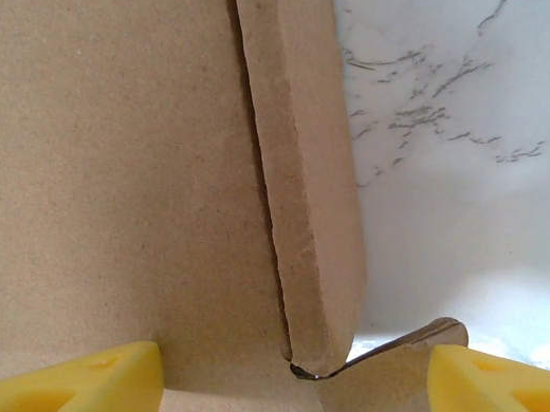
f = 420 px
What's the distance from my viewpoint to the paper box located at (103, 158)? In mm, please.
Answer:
Depth: 100 mm.
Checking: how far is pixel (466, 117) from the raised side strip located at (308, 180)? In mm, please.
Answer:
approx 50 mm
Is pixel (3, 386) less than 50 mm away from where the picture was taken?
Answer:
No
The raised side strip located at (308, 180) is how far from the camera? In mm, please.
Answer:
Close to 85 mm.
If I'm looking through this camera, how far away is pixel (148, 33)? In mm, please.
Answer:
88 mm.
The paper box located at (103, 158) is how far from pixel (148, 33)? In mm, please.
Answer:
They're about 31 mm apart.
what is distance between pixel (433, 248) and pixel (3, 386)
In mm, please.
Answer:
About 102 mm.
